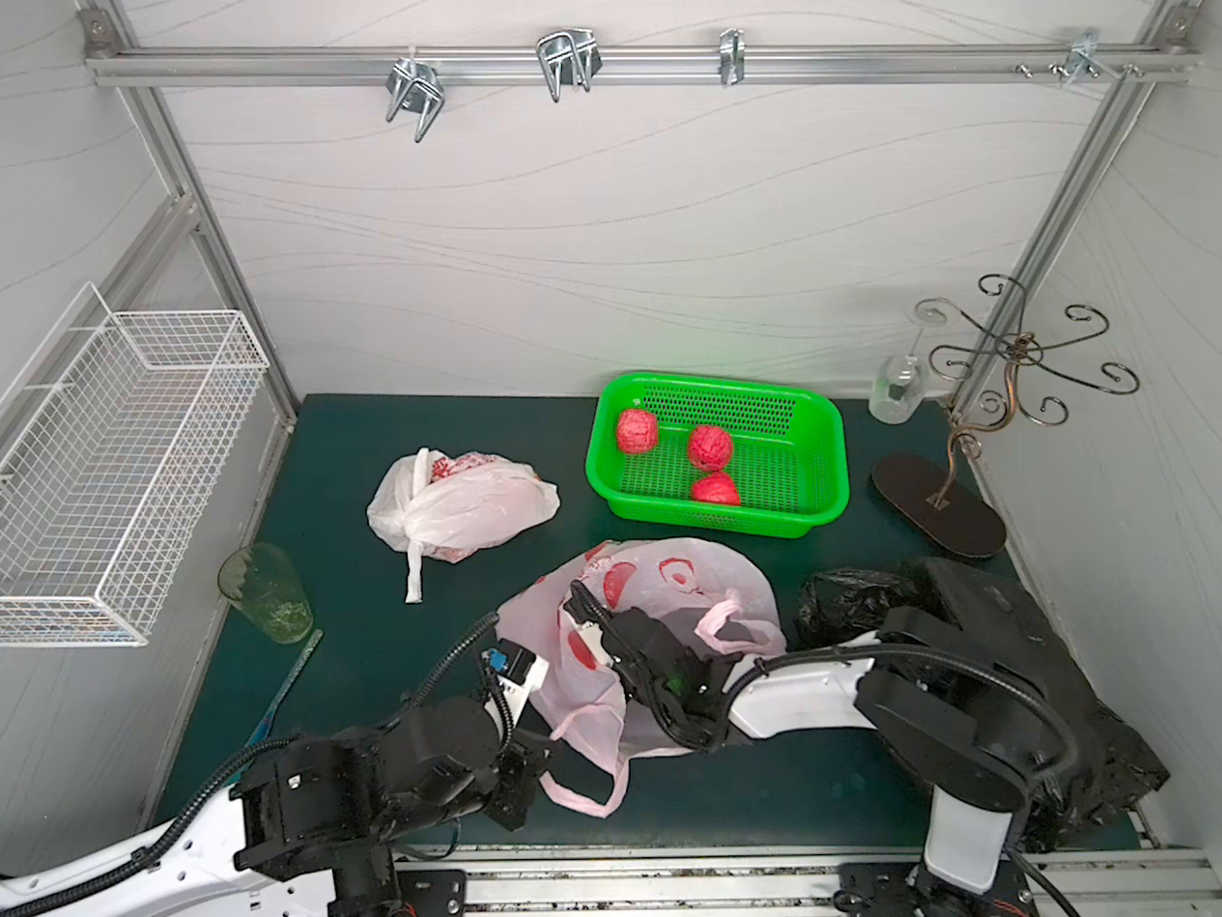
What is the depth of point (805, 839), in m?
0.80
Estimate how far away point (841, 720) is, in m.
0.55
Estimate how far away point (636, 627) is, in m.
0.72
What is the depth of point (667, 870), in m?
0.78
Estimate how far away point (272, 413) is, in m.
1.25
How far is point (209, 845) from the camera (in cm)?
47.0
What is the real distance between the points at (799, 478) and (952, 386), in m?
0.38
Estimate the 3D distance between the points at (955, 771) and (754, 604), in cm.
39.7
